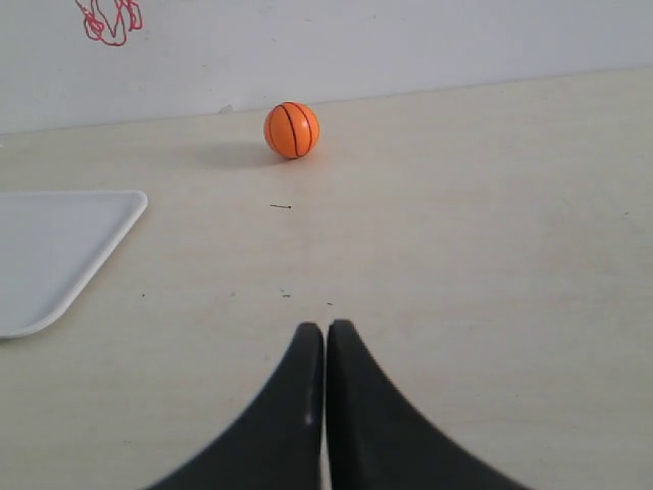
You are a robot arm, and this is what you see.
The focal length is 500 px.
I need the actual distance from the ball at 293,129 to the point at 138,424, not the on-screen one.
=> 31.3 centimetres
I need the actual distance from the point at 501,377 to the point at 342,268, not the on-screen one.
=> 13.8 centimetres
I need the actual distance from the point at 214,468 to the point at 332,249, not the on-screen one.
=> 34.1 centimetres
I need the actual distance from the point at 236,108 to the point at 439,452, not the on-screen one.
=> 67.1 centimetres
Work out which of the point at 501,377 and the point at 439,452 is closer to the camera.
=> the point at 439,452
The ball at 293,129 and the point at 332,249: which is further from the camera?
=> the ball at 293,129
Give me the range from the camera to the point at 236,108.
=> 69.6 centimetres
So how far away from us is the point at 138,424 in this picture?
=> 29.6 centimetres
